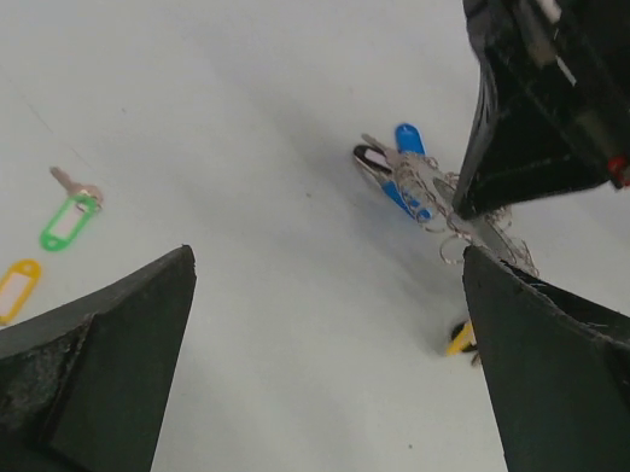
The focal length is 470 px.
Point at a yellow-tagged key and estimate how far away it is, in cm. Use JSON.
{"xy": [10, 296], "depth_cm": 31.9}
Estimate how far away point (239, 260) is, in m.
0.36
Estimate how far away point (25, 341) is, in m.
0.08
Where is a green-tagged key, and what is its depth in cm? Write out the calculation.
Position in the image: (80, 207)
Opposite edges: (46, 249), (89, 196)
Apparent size = √((89 − 46)² + (249 − 196)²) = 68 px
Physical size ≈ 4.9 cm
Distance = focal length × physical size ÷ apparent size = 470 × 4.9 ÷ 68 = 33.9 cm
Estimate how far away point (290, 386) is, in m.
0.32
